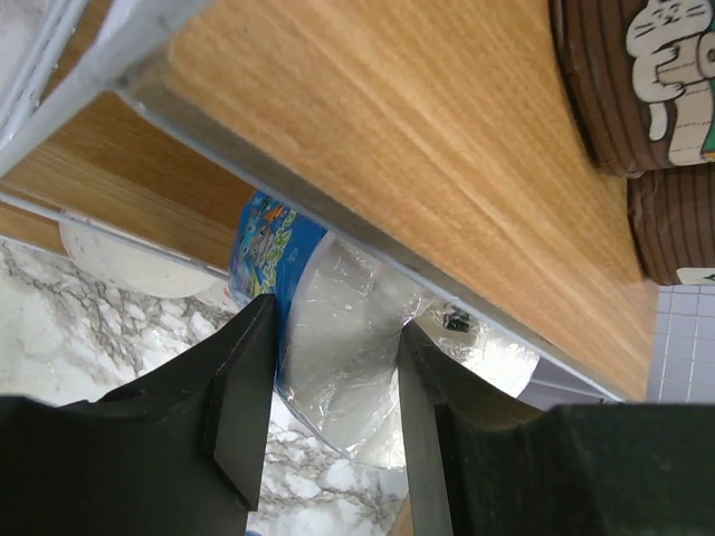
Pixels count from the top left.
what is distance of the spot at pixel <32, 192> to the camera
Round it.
18 centimetres from the camera.
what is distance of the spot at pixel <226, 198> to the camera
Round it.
24 centimetres from the camera.
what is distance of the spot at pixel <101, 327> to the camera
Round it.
42 centimetres from the camera.
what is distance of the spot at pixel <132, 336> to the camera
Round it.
44 centimetres from the camera.
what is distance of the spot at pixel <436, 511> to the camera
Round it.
7 centimetres from the camera.
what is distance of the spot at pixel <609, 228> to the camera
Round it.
19 centimetres from the camera.
